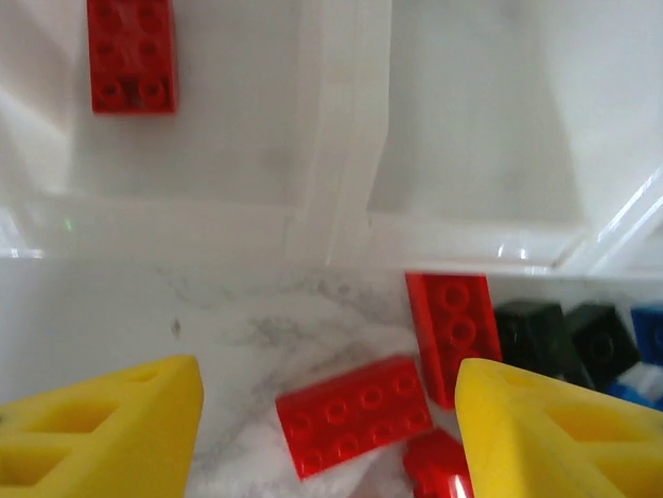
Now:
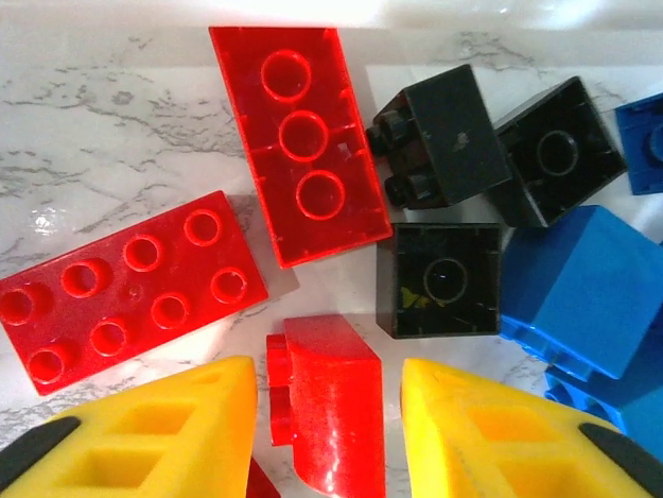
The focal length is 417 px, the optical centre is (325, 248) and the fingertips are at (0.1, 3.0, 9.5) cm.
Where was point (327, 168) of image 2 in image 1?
[474, 349]
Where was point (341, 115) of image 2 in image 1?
[483, 320]
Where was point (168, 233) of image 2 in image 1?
[386, 386]
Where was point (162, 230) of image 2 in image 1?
[383, 384]
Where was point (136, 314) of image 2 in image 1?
[364, 433]
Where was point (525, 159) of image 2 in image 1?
[583, 350]
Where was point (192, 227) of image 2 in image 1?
[400, 384]
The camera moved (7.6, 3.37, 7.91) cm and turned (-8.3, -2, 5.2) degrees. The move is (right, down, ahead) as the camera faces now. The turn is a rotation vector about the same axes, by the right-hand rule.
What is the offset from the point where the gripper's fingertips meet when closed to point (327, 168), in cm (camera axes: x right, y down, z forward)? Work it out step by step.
Match in image 1: (474, 349)
Lens distortion: small
With the camera's turn undone = (474, 349) rotated by (8.3, 2, -5.2) degrees = (493, 273)
Parallax in x = 493 − 327 = 166 px
Pixels from centre = 493 − 325 = 168 px
Depth = (focal length × move right − pixels from centre × move ahead) / parallax = (417 × 7.6 − 168 × 7.91) / 166 = (3169.2 − 1328.88) / 166 = 1840.32 / 166 = 11.1 cm
Right of the camera = (x − centre x) × depth / focal length = (327 − 325) × 11.1 / 417 = 0.1 cm
Down from the camera = (y − centre y) × depth / focal length = (168 − 248) × 11.1 / 417 = -2.1 cm
Offset = (right, down, depth) − fingertips = (0.1, -2.1, 11.1) − (0.1, 3.0, 9.5) = (0.0, -5.1, 1.6) cm
Between the fingers? no
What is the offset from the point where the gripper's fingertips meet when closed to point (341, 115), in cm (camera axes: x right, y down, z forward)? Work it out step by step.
Match in image 1: (483, 320)
Lens distortion: small
With the camera's turn undone = (483, 320) rotated by (8.3, 2, -5.2) degrees = (501, 244)
Parallax in x = 501 − 341 = 160 px
Pixels from centre = 501 − 325 = 176 px
Depth = (focal length × move right − pixels from centre × move ahead) / parallax = (417 × 7.6 − 176 × 7.91) / 160 = (3169.2 − 1392.16) / 160 = 1777.04 / 160 = 11.1 cm
Right of the camera = (x − centre x) × depth / focal length = (341 − 325) × 11.1 / 417 = 0.4 cm
Down from the camera = (y − centre y) × depth / focal length = (115 − 248) × 11.1 / 417 = -3.5 cm
Offset = (right, down, depth) − fingertips = (0.4, -3.5, 11.1) − (0.1, 3.0, 9.5) = (0.3, -6.5, 1.6) cm
Between the fingers? no
